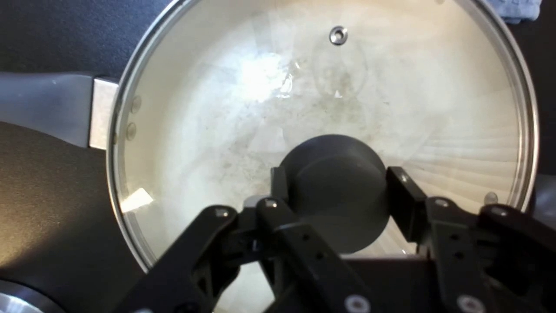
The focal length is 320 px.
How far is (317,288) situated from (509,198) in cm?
18.8

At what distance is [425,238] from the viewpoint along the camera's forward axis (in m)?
0.121

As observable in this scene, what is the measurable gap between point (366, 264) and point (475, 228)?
0.053m

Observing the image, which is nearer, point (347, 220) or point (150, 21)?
point (347, 220)

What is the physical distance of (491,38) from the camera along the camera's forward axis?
18.7cm

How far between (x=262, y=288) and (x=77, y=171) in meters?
0.194

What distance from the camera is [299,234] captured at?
9.8 cm

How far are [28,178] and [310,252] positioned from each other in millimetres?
305

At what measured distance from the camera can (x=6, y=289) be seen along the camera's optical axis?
0.301 meters

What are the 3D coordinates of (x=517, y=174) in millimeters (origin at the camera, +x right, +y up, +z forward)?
(149, -11, 199)

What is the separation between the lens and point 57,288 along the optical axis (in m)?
0.313

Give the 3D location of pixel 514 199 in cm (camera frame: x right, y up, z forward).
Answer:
(14.8, -2.7, 20.2)

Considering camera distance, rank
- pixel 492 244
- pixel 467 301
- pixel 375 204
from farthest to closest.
pixel 375 204
pixel 492 244
pixel 467 301

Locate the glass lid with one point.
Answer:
[209, 108]

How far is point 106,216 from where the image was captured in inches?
11.69

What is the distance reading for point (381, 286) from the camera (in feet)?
0.280

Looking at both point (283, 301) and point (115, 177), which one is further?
point (115, 177)

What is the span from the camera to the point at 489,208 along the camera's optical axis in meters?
0.120
